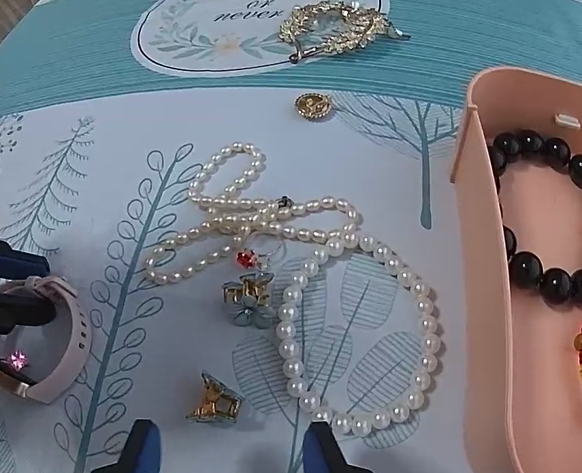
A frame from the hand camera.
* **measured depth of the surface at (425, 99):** 22.4 cm
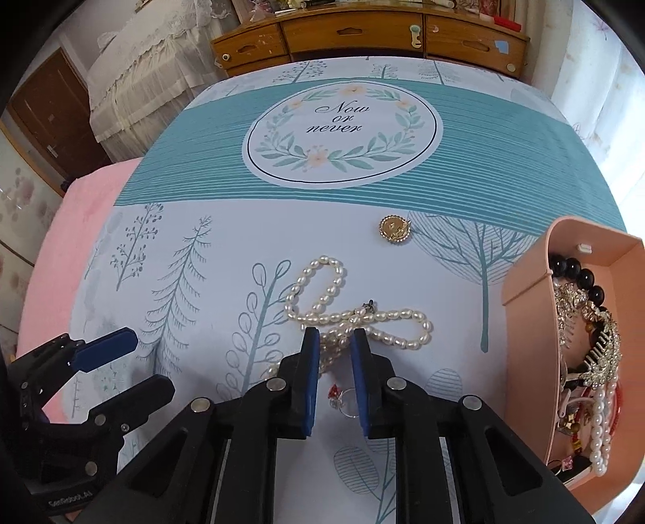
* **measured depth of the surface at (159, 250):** 18.8 cm
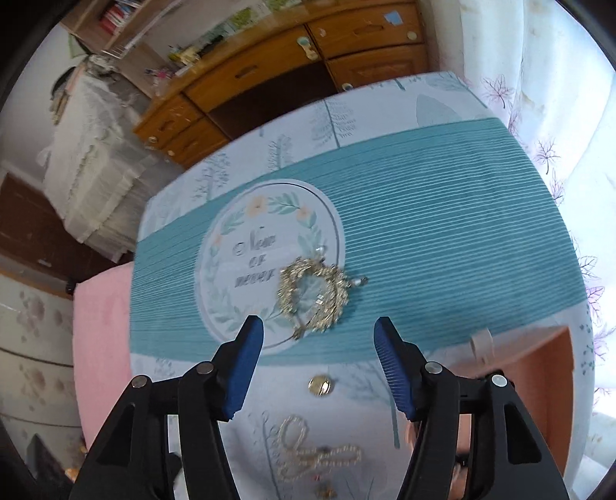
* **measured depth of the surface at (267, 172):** 28.9 cm
